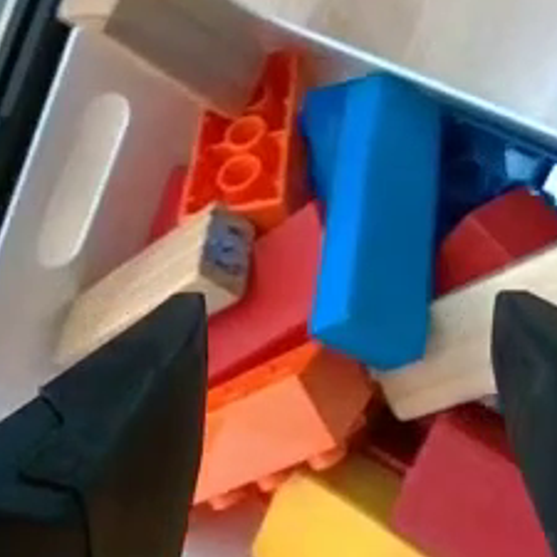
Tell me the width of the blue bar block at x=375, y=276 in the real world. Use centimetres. 3 cm
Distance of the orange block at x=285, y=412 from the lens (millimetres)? 184 mm
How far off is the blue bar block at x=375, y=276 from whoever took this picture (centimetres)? 18 cm
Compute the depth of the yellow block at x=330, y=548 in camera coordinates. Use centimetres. 20 cm
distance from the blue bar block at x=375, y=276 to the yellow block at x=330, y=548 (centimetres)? 7 cm
